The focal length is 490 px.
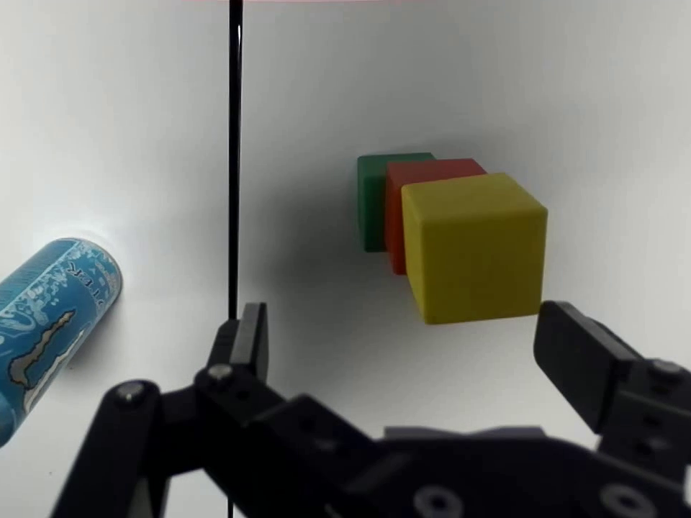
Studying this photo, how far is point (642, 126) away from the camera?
333 millimetres

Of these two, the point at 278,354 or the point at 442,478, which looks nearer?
the point at 442,478

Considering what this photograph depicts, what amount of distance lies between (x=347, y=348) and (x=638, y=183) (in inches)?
9.41

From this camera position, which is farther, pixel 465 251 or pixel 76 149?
pixel 76 149

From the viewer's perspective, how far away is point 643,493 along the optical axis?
0.077m

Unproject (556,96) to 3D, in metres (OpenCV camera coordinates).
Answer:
(0.132, -0.102, 0.323)

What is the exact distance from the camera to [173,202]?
346 mm

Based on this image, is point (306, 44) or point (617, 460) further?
point (306, 44)

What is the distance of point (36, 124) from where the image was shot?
0.317m

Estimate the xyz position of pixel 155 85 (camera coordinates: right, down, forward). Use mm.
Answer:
(-123, -113, 309)

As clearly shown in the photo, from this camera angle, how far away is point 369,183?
29.3 centimetres

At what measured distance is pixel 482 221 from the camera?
197 mm

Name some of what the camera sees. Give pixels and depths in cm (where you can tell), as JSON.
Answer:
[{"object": "yellow block", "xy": [476, 251], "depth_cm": 20.4}, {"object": "red block", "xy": [395, 222]}, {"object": "blue can", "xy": [6, 345], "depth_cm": 24.9}]

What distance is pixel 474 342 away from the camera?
40.9 cm

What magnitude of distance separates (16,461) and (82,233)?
280mm

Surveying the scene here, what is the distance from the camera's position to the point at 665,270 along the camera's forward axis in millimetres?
383

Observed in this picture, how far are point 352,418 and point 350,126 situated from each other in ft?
0.851

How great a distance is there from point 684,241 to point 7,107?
1.565ft
